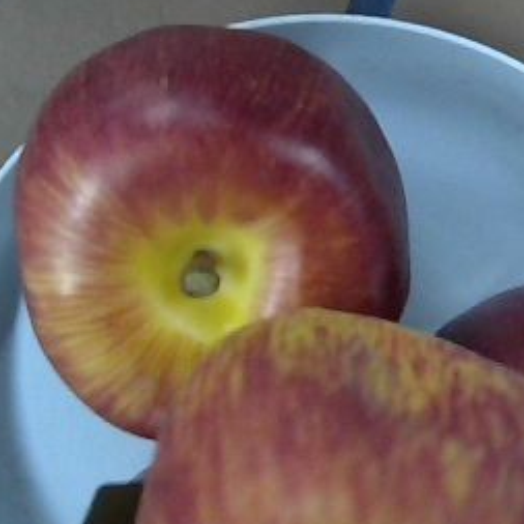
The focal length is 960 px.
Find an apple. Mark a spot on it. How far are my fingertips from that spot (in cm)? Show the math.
Where the fingertips would meet: pixel (367, 523), depth ≈ 16.0 cm
Apple: pixel (212, 183), depth ≈ 15.7 cm
Ahead = object depth − fingertip depth = 15.7 − 16.0 = -0.3 cm
Right of the fingertips ≈ -2.6 cm
Down from the fingertips ≈ -5.7 cm
Distance = √(ahead² + right² + down²) = √((-0.3)² + (-2.6)² + (-5.7)²) = 6.3 cm
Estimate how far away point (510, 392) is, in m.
0.130
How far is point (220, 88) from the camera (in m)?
0.162
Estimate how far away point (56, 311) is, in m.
0.163
